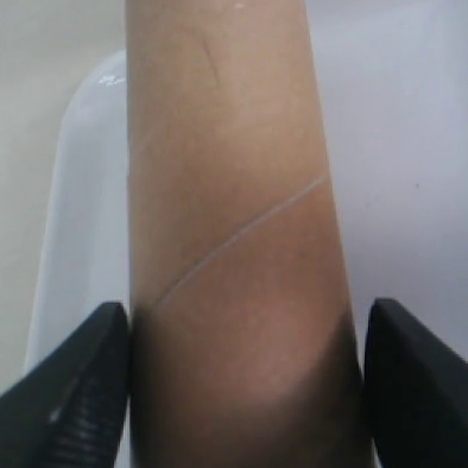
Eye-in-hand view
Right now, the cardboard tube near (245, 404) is 0.03 m from the gripper tips.
